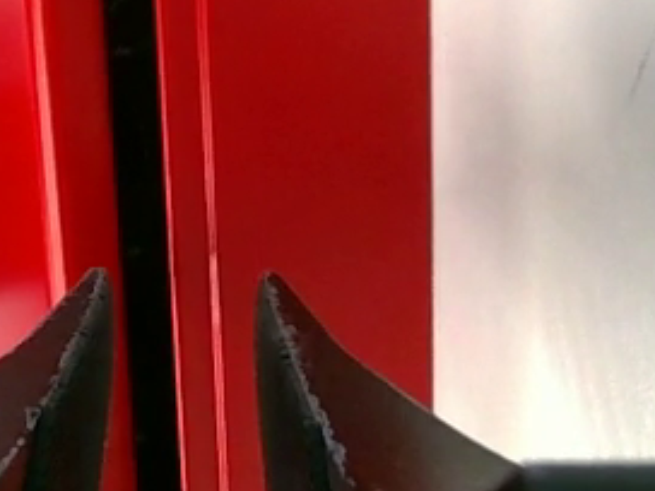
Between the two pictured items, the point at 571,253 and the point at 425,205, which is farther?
the point at 425,205

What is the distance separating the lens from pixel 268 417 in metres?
0.12

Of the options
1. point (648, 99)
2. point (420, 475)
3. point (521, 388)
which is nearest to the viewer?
point (420, 475)

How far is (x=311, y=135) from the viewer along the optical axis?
0.17 meters

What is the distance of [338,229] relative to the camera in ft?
0.60

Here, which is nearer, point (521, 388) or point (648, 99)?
point (648, 99)

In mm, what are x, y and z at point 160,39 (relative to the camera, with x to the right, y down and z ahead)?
(-28, -35, 155)

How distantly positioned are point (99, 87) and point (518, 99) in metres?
0.08

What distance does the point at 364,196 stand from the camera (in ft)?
0.61

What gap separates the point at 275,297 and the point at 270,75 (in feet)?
0.16

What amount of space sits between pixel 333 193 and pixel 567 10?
0.05 metres

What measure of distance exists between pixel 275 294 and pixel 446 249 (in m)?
0.07

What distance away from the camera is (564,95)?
16.8 centimetres

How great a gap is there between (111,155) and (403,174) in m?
0.06

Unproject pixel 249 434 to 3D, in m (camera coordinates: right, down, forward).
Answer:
(-0.015, 0.035, 0.178)

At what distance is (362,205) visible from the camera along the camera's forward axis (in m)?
0.18

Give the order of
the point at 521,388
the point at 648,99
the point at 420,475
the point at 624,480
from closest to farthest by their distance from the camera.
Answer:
1. the point at 624,480
2. the point at 420,475
3. the point at 648,99
4. the point at 521,388

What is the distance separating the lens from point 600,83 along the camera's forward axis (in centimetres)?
16.2

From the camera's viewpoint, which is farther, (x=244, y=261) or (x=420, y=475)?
(x=244, y=261)

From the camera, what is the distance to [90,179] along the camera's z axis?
6.66 inches

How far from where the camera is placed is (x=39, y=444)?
8.3 centimetres

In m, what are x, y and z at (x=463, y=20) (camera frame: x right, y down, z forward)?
(0.025, -0.043, 0.183)
